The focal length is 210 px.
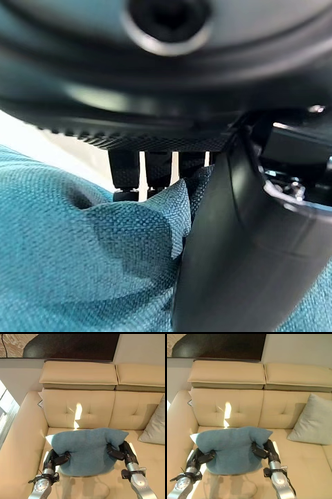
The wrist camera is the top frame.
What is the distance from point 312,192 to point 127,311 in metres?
0.086

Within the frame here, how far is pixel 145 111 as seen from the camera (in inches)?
2.60

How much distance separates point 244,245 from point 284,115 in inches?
1.81

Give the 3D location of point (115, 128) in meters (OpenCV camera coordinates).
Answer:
(-0.017, -0.013, 0.074)

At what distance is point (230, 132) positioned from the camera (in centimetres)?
7.4

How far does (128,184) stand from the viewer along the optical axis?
0.491 feet

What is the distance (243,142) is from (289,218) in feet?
0.089

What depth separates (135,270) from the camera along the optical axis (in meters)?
0.088

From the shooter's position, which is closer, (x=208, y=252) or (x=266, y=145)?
(x=266, y=145)

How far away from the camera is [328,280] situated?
9.3cm

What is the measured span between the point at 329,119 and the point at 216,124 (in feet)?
0.116

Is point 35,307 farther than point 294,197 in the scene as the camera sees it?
Yes

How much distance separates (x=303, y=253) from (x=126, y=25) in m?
0.085

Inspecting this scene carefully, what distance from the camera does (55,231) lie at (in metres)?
0.096

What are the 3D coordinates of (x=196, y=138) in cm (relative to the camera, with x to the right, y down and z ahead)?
(1.2, -1.0, 7.8)

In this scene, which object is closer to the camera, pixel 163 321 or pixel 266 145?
pixel 266 145

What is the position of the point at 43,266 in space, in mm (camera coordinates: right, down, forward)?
(-53, 43, 93)

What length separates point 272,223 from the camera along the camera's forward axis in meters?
0.064

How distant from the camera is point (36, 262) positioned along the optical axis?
9.3cm

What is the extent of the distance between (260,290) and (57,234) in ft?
0.291

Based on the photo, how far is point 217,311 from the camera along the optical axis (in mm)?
86
